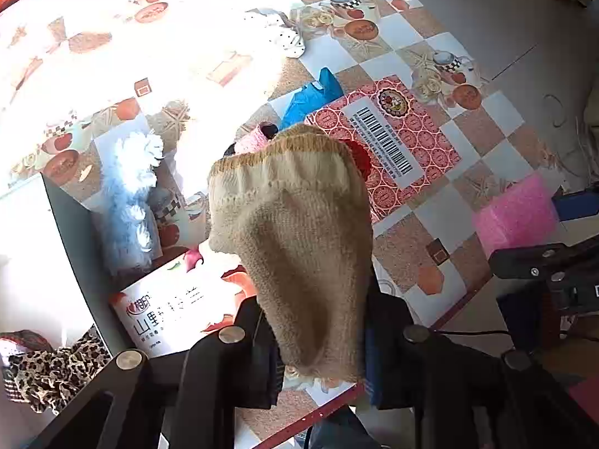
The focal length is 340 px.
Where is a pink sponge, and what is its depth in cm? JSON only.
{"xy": [522, 217], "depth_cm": 18.9}
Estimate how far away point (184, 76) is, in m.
0.36
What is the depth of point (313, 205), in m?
0.09
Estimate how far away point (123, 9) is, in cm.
38.3
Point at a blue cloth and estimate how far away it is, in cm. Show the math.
Position in the image: (309, 97)
Opposite edges: (285, 111), (336, 79)
Span in the image = √((336 - 285)² + (111 - 79)²) = 60 px
Real span ≈ 5.4 cm
Distance = focal length × real span / span in the image = 340 × 5.4 / 60 = 30.6 cm
